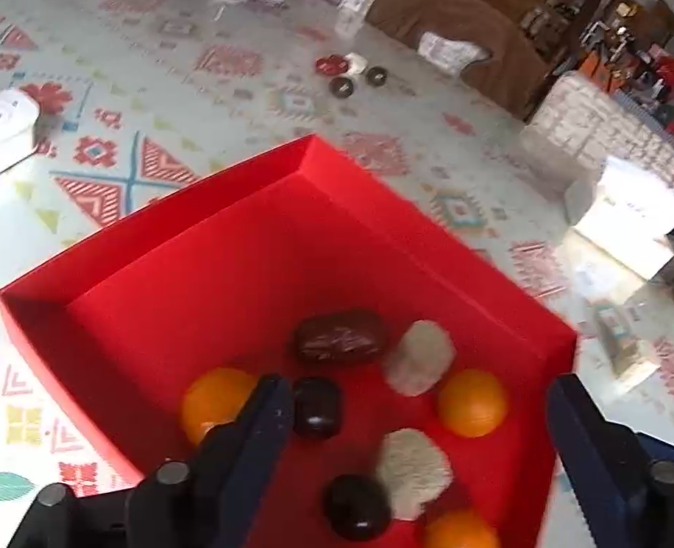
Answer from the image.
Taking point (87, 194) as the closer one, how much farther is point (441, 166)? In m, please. about 0.202 metres
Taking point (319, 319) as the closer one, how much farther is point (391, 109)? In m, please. about 0.275 metres
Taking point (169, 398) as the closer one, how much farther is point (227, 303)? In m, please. about 0.046 metres
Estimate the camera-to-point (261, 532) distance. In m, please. about 0.155 metres
